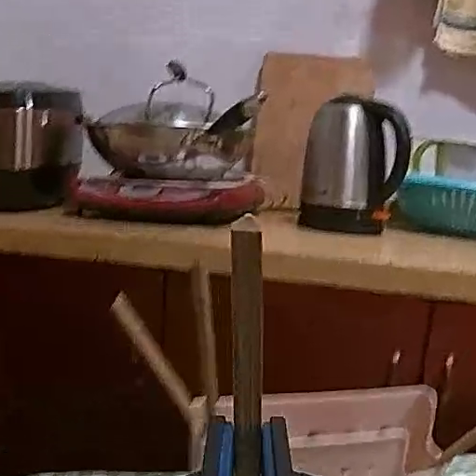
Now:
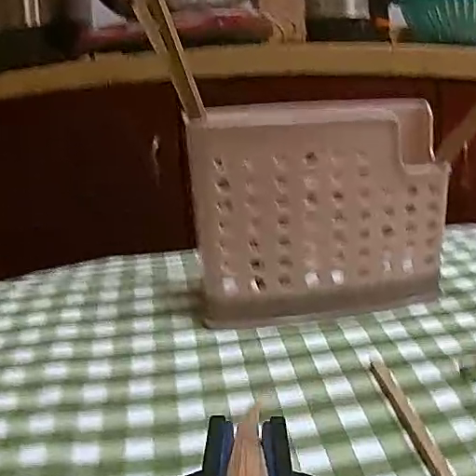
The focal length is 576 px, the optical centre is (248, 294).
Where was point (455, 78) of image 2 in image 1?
[448, 300]
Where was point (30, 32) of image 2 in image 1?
[19, 174]
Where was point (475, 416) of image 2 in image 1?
out of view
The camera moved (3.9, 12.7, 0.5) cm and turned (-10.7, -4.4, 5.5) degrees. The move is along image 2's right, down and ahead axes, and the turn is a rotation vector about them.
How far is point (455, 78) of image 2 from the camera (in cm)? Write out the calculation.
Same point in image 1: (448, 300)
Lens distortion: too large to triangulate
Depth ≈ 67.5 cm
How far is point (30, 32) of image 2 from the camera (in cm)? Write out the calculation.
Same point in image 1: (19, 174)
Lens distortion: too large to triangulate
Depth ≈ 91.6 cm
